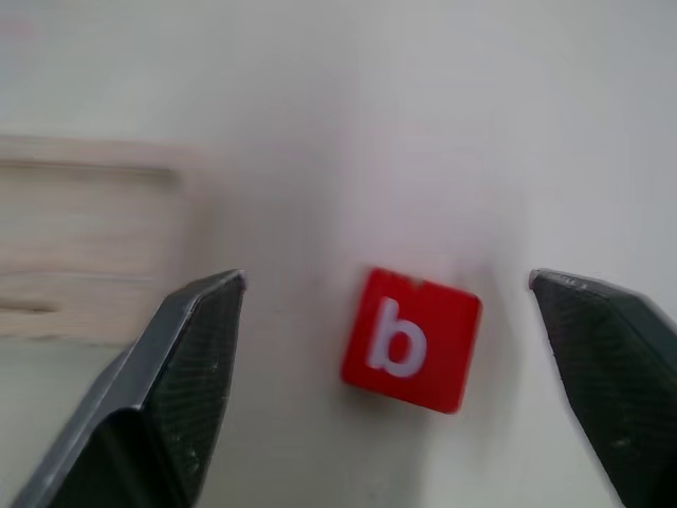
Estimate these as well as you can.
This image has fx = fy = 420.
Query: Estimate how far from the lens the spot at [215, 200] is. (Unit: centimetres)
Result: roughly 11.1 cm
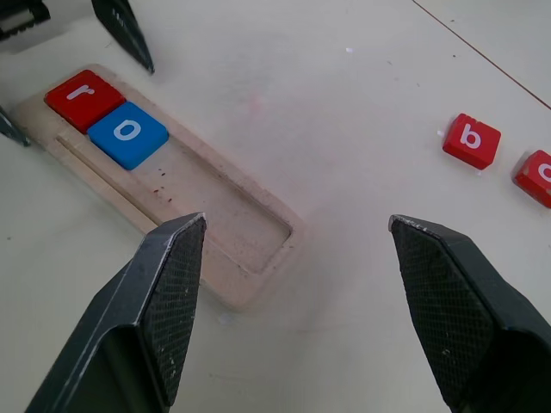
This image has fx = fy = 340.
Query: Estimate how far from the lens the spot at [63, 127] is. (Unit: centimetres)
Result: roughly 18.7 cm
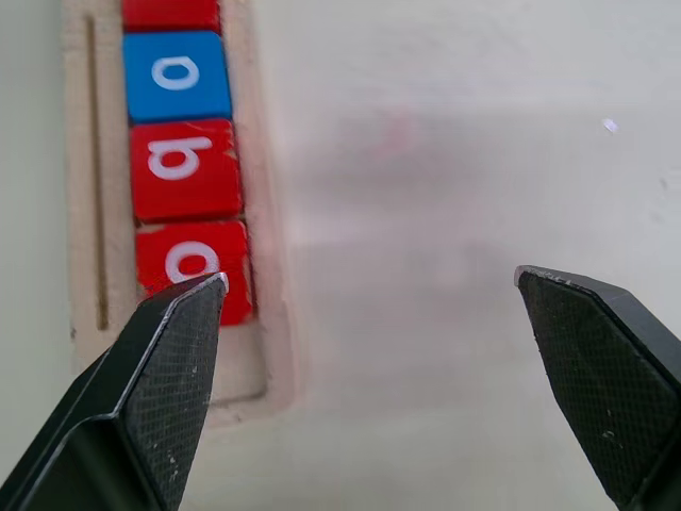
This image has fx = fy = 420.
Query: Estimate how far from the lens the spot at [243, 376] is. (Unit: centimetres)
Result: roughly 11.7 cm
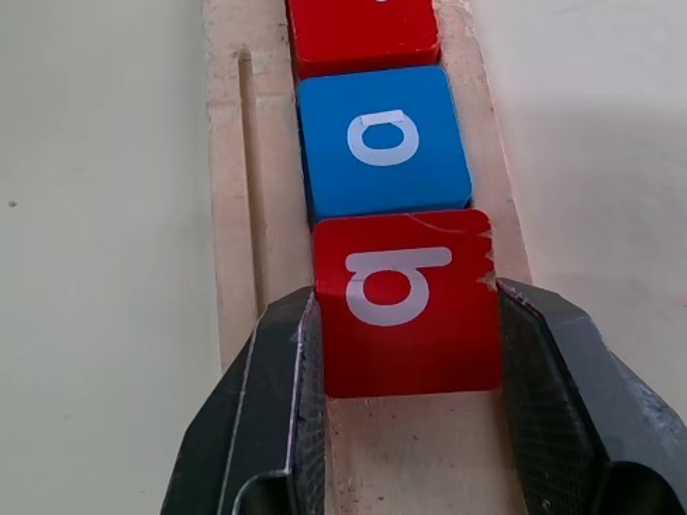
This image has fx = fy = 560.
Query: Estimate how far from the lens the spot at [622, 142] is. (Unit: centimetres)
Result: roughly 11.4 cm
